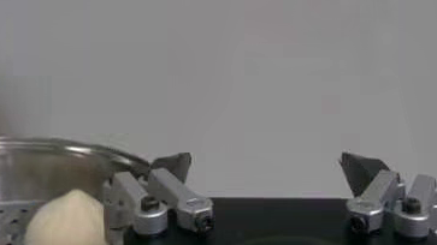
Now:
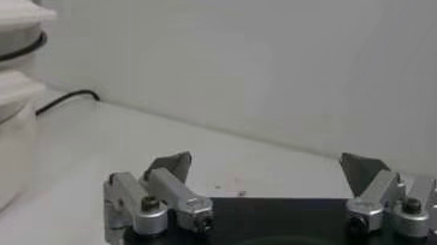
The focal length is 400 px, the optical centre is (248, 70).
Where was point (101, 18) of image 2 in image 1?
[226, 187]
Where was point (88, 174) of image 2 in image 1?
out of view
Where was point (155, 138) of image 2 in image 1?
out of view
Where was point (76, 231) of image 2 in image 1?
out of view
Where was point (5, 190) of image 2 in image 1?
out of view
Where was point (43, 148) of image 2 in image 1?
out of view
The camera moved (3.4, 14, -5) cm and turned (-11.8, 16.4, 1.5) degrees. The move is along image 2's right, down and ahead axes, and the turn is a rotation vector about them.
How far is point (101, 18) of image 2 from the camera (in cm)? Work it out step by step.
Same point in image 1: (226, 187)
Lens distortion: small
With the camera's turn undone = (226, 187) rotated by (11.8, -16.4, -1.5) degrees = (111, 107)
Shift in y = 107 − 18 = 89 px
Pixels from centre = 107 − 70 = 37 px
Depth = (focal length × move down − pixels from centre × move ahead) / shift = (400 × 14 − 37 × (-5)) / 89 = (5600 − (-185)) / 89 = 5785 / 89 = 65.0 cm
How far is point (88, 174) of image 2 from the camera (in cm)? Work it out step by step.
Same point in image 1: out of view, so can't triangulate
Depth by eye ≈ 43.5 cm
